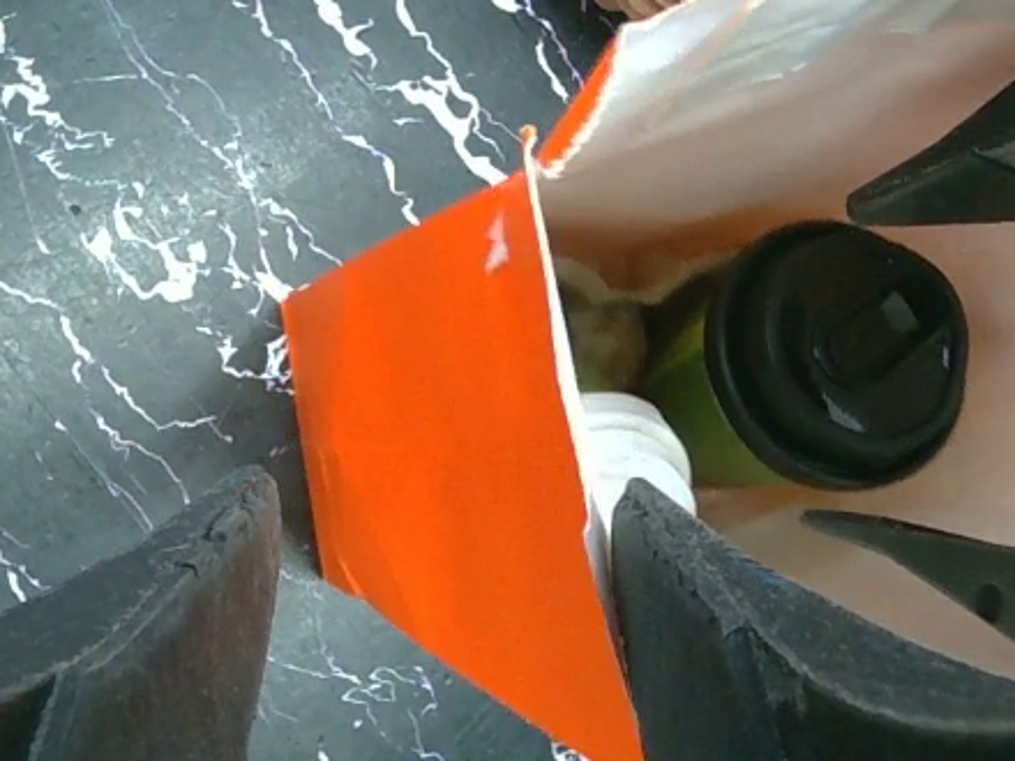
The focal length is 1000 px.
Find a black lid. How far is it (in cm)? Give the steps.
Location: (838, 312)
Edge pixels: (836, 222), (836, 487)
Span in the image = 487 - 222 = 265 px
Real span ~ 8.0 cm
Depth = focal length * real span / span in the image = 1000 * 8.0 / 265 = 30.2 cm
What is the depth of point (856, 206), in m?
0.273
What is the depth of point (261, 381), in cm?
37.8
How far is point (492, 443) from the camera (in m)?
0.177
